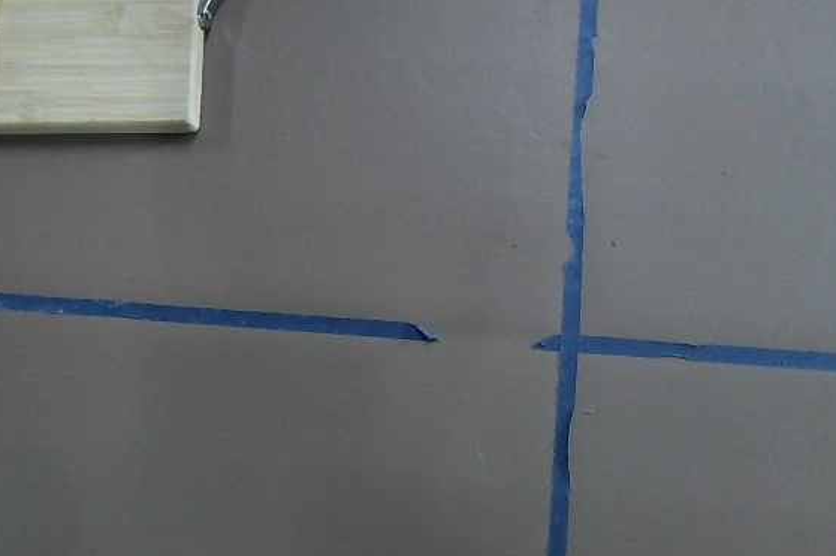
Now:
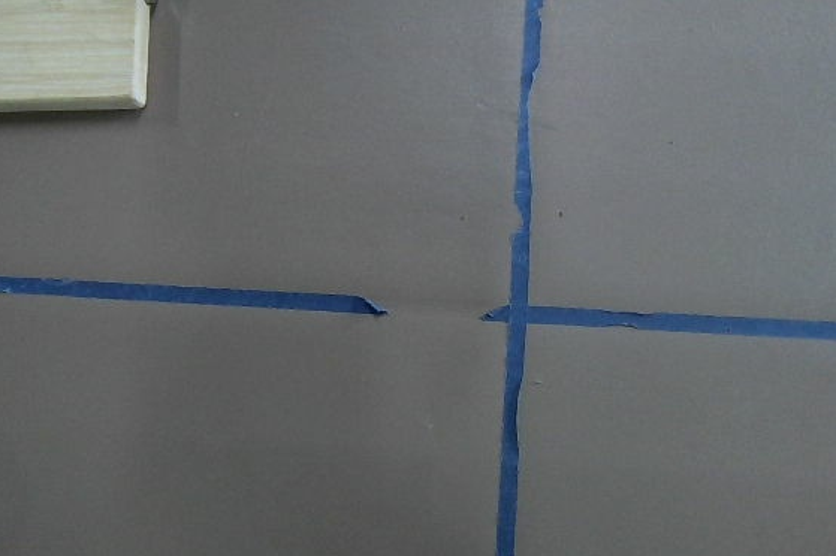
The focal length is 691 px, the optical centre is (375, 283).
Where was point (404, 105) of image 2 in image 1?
[456, 132]
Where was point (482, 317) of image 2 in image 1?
[533, 346]
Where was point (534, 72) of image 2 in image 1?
[587, 101]
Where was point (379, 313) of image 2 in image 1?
[430, 339]
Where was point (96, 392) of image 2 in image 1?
[146, 414]
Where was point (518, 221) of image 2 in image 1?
[570, 250]
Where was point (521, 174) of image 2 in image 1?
[573, 203]
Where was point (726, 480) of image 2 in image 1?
[778, 514]
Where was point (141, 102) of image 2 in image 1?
[195, 126]
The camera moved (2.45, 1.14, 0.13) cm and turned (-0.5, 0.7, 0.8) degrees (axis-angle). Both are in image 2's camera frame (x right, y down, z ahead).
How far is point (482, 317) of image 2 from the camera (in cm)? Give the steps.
Same point in image 1: (533, 346)
Lens distortion: small
Corrected for the turn = (533, 346) rotated by (0.5, -0.7, -0.8) degrees = (525, 338)
Disparity in x = 525 − 482 = 43 px
Pixels from centre = 525 − 375 = 150 px
Depth = (focal length × move right − pixels from centre × move ahead) / disparity = (691 × 2.45 − 150 × 0.13) / 43 = (1692.95 − 19.5) / 43 = 1673.45 / 43 = 38.9 cm
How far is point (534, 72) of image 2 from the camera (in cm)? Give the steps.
Same point in image 1: (587, 101)
Lens distortion: small
Corrected for the turn = (587, 101) rotated by (0.5, -0.7, -0.8) degrees = (576, 92)
Disparity in x = 576 − 534 = 42 px
Pixels from centre = 576 − 375 = 201 px
Depth = (focal length × move right − pixels from centre × move ahead) / disparity = (691 × 2.45 − 201 × 0.13) / 42 = (1692.95 − 26.13) / 42 = 1666.82 / 42 = 39.7 cm
